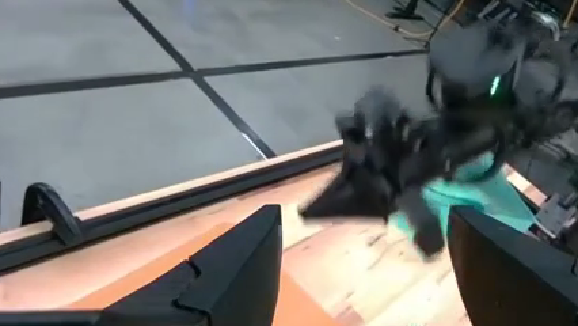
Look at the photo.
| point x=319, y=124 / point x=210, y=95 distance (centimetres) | 61 |
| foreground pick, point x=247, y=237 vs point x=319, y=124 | point x=247, y=237 |
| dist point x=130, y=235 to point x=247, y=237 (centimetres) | 43 |
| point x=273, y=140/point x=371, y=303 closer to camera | point x=371, y=303 |
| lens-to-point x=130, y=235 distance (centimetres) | 48 |
